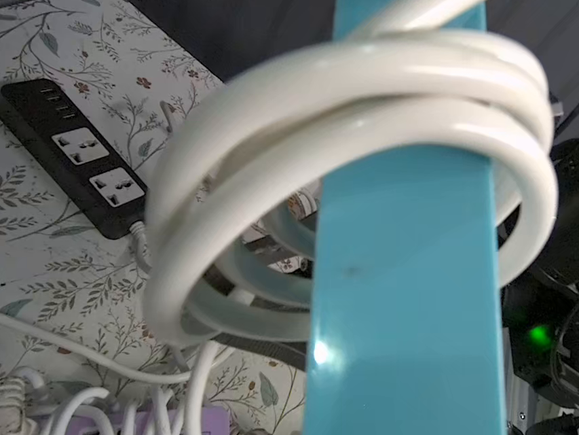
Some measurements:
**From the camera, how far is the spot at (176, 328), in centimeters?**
9.4 centimeters

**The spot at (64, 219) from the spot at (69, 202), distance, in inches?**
0.7 inches

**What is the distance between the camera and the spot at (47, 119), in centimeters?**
49.0 centimeters

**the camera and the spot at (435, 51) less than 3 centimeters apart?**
no

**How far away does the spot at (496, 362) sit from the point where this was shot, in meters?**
0.066 meters

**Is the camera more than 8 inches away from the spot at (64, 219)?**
yes

